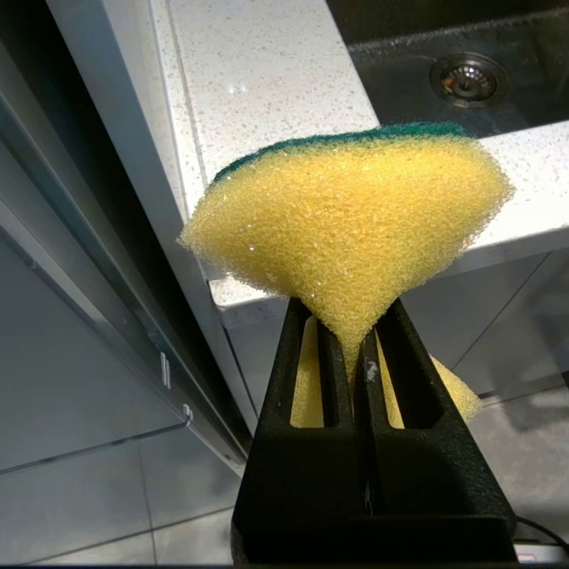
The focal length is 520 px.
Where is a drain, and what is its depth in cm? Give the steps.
Pixel: (469, 80)
Endpoints: (430, 80), (507, 80)
Apparent size = 507 - 430 = 77 px
Real size ≈ 11.3 cm
Depth = focal length · real size / apparent size = 520 · 11.3 / 77 = 76.3 cm
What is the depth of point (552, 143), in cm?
41.0
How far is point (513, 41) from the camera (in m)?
0.777
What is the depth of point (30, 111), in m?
0.190
